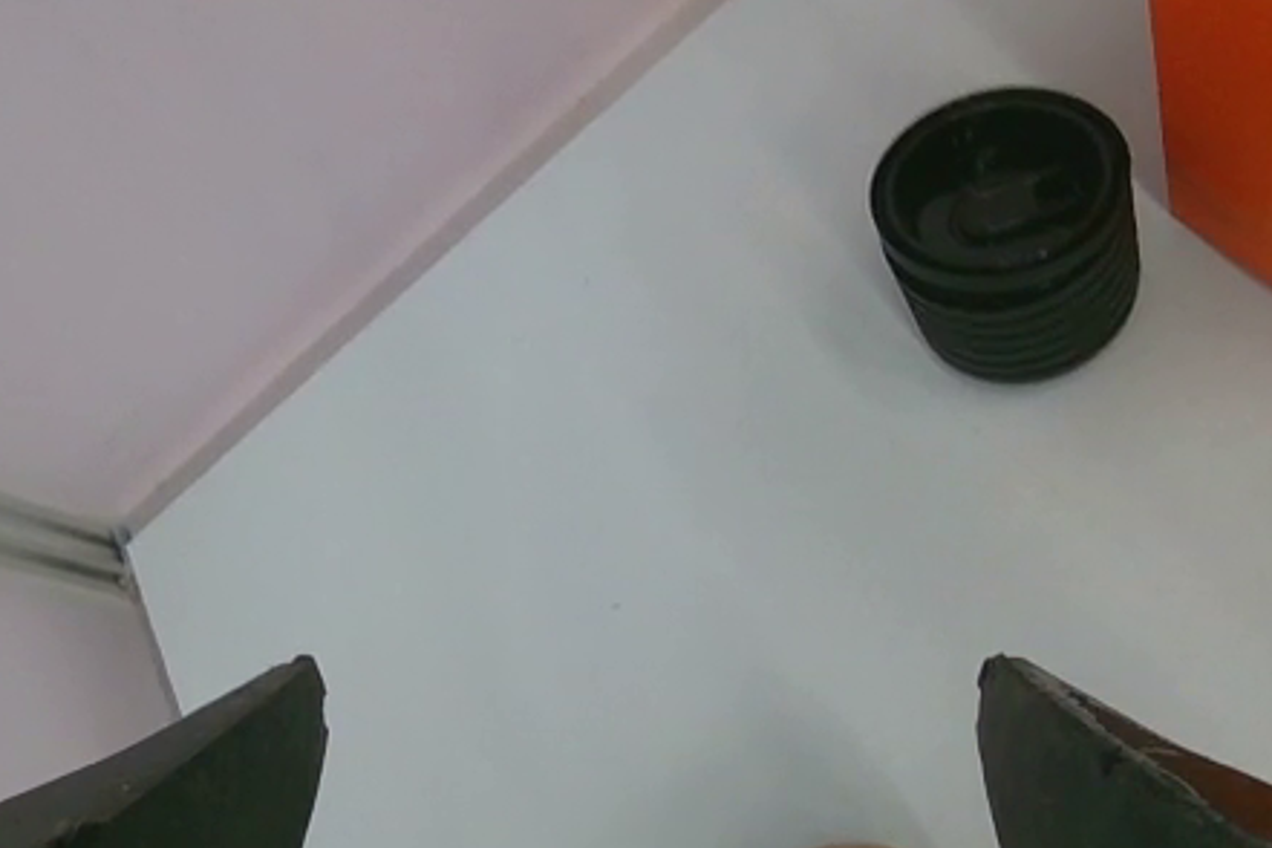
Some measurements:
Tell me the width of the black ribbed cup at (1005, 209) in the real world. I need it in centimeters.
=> 8.7 cm
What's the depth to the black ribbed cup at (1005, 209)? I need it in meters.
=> 0.421 m
